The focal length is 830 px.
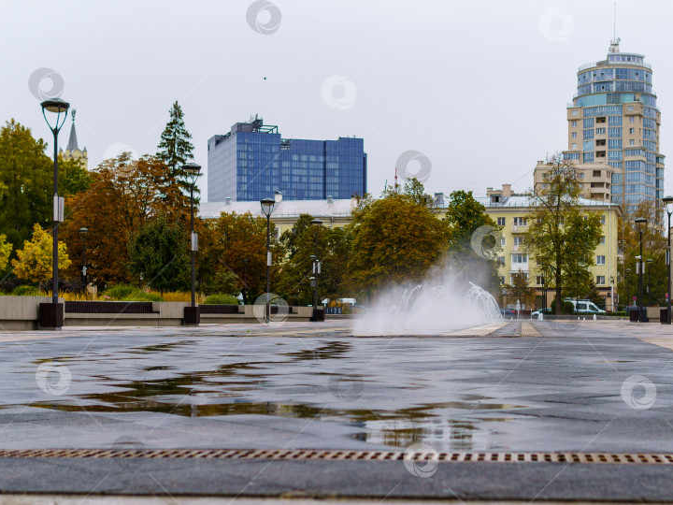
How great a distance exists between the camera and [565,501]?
3.97 meters

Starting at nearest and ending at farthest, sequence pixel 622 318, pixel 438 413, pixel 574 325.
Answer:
pixel 438 413 < pixel 574 325 < pixel 622 318

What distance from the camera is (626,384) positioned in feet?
32.6

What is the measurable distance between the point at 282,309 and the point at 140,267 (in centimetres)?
1445

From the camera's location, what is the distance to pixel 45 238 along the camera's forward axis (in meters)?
62.0

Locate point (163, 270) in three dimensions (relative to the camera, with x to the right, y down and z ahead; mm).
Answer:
(-9848, 1036, 47048)

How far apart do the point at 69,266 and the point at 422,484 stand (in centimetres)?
6039

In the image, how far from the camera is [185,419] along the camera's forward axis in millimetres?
6795

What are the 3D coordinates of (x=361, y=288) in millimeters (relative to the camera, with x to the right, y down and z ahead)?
(2159, 3141, 72539)

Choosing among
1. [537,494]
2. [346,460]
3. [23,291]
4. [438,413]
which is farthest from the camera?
[23,291]

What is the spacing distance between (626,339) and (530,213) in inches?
1966

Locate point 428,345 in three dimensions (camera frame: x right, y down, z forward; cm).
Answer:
(217, 219, 1958)

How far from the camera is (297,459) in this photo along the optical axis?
4970 mm

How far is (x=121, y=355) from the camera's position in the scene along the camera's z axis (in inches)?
610

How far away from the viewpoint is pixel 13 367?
12.5 m

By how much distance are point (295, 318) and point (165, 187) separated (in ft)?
50.0

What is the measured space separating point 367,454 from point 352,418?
1.73 m

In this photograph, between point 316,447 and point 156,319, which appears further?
point 156,319

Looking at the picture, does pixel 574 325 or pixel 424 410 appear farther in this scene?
pixel 574 325

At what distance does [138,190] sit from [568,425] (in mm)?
58319

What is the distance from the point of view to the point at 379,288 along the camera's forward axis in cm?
7150

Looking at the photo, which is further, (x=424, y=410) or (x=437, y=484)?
(x=424, y=410)

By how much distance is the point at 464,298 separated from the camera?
6108cm
